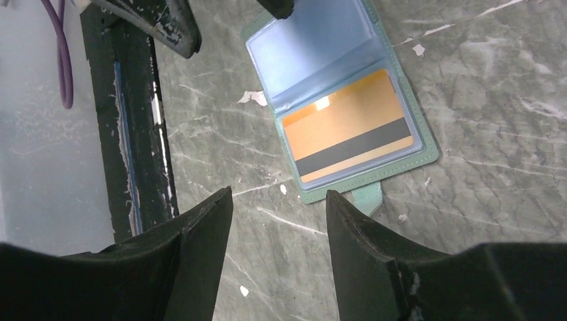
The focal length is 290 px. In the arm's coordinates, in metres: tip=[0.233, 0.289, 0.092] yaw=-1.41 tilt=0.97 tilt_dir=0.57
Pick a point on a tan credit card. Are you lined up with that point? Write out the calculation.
Tan credit card: at (347, 130)
Spot straight below the gripper: (332, 183)
Error right in the picture ≈ 0.012 m
Error up in the picture ≈ 0.039 m
Picture right, in the arm's axes = (cos(yaw), sin(yaw)) = (cos(-1.41), sin(-1.41)) = (0.160, -0.987)
Picture up, in the arm's axes = (-sin(yaw), cos(yaw)) = (0.987, 0.160)
Move = error right · picture right + error up · picture up = 0.012 · (0.160, -0.987) + 0.039 · (0.987, 0.160) = (0.040, -0.006) m
New position = tip + move = (0.233, 0.289) + (0.040, -0.006) = (0.273, 0.283) m
Distance to move = √(0.040² + (-0.006)²) = 0.040 m
Lined up (within 0.02 m)? 0.040 ≥ 0.02, so no
